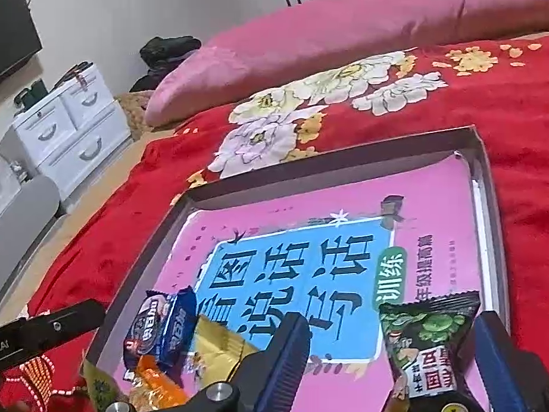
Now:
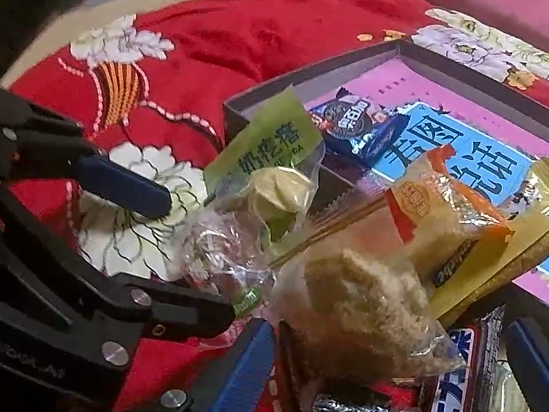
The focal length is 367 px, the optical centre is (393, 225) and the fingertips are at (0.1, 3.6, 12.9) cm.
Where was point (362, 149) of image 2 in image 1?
[160, 353]
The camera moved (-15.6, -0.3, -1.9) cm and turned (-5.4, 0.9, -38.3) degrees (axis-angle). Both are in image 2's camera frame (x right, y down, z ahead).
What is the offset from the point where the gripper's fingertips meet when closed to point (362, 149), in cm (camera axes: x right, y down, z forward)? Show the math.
Same point in image 1: (160, 353)
Lens distortion: too large to triangulate
Estimated depth ≈ 21.9 cm
Right of the camera = (x - centre x) * depth / focal length = (362 - 393) * 21.9 / 367 = -1.8 cm
Down from the camera = (y - centre y) * depth / focal length = (149 - 225) * 21.9 / 367 = -4.5 cm
From the fingertips = (right, down, depth) - fingertips = (-1.8, -4.5, 21.9) - (0.1, 3.6, 12.9) = (-1.9, -8.1, 9.0) cm
Between the fingers? no
